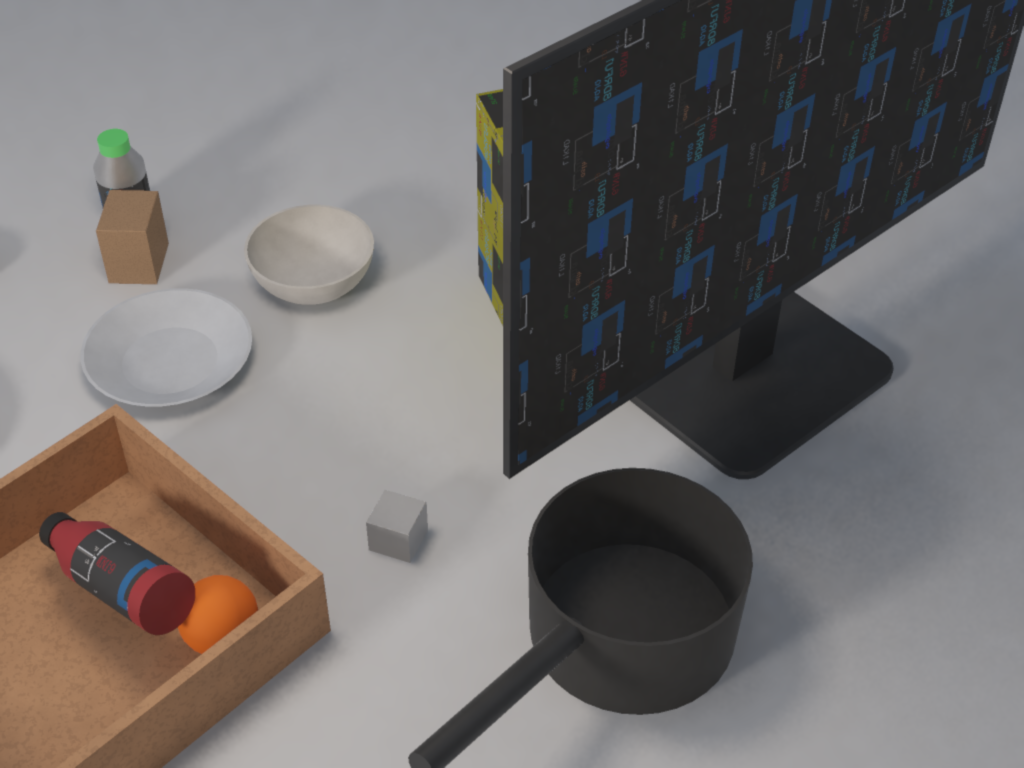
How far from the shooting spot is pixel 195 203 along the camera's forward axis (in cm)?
159.3

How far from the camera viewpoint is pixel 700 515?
47.98 inches

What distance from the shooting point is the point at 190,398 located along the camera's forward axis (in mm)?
1364

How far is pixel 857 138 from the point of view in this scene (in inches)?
50.49

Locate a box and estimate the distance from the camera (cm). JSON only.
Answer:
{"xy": [132, 237], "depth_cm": 146.1}

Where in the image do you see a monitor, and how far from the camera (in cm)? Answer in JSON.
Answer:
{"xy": [723, 207], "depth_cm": 119.6}

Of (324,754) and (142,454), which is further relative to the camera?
(142,454)

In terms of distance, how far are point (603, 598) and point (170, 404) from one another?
42.7 cm

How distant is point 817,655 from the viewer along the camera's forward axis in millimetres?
1204

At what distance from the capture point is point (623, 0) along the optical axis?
6.142ft

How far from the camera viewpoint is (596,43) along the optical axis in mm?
974

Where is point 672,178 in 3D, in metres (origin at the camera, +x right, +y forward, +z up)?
(0.118, 1.123, 0.151)

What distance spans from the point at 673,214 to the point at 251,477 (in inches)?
17.49

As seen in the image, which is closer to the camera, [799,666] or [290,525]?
[799,666]

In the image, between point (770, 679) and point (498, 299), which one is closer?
point (770, 679)

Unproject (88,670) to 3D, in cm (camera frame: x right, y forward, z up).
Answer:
(-32.9, 118.7, -22.3)

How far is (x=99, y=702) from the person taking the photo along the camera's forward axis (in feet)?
3.829

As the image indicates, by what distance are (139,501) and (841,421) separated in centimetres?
62.4

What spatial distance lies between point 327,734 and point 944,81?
760 mm
